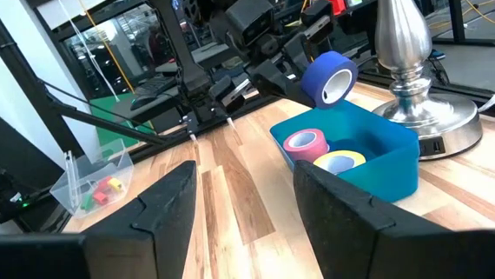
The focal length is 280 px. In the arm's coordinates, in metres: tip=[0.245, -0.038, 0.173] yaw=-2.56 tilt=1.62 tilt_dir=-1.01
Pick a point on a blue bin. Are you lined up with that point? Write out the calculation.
Blue bin: pixel (373, 162)
Where the gripper would land if lowered straight down: below the picture
Gap right in the picture ≈ 0.101 m
Gap up in the picture ≈ 0.155 m
Picture right, in the arm's axes = (cos(yaw), sin(yaw)) = (cos(-2.56), sin(-2.56)) = (-0.836, -0.549)
Picture up, in the arm's axes = (-sin(yaw), cos(yaw)) = (0.549, -0.836)
Move = gap right × picture right + gap up × picture up = 0.101 × (-0.836, -0.549) + 0.155 × (0.549, -0.836) = (0.001, -0.185) m
Goal = tip + move = (0.245, -0.038) + (0.001, -0.185) = (0.246, -0.223) m
Distance to move = √(0.001² + (-0.185)²) = 0.185 m
Lined up (within 0.02 m)? 0.185 ≥ 0.02, so no
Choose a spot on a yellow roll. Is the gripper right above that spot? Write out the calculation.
Yellow roll: pixel (339, 162)
Where the gripper would land if lowered straight down: below the picture
Gap right in the picture ≈ 0.082 m
Gap up in the picture ≈ 0.207 m
Picture right, in the arm's axes = (cos(yaw), sin(yaw)) = (cos(-2.56), sin(-2.56)) = (-0.836, -0.549)
Picture up, in the arm's axes = (-sin(yaw), cos(yaw)) = (0.549, -0.836)
Move = gap right × picture right + gap up × picture up = 0.082 × (-0.836, -0.549) + 0.207 × (0.549, -0.836) = (0.045, -0.218) m
Goal = tip + move = (0.245, -0.038) + (0.045, -0.218) = (0.290, -0.256) m
Distance to move = √(0.045² + (-0.218)²) = 0.223 m
Lined up (within 0.02 m)? 0.223 ≥ 0.02, so no
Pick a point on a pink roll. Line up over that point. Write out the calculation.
Pink roll: pixel (306, 143)
Where the gripper would land if lowered straight down: below the picture
Gap right in the picture ≈ 0.057 m
Gap up in the picture ≈ 0.236 m
Picture right, in the arm's axes = (cos(yaw), sin(yaw)) = (cos(-2.56), sin(-2.56)) = (-0.836, -0.549)
Picture up, in the arm's axes = (-sin(yaw), cos(yaw)) = (0.549, -0.836)
Move = gap right × picture right + gap up × picture up = 0.057 × (-0.836, -0.549) + 0.236 × (0.549, -0.836) = (0.082, -0.229) m
Goal = tip + move = (0.245, -0.038) + (0.082, -0.229) = (0.327, -0.267) m
Distance to move = √(0.082² + (-0.229)²) = 0.243 m
Already lined up (within 0.02 m)? 0.243 ≥ 0.02, so no
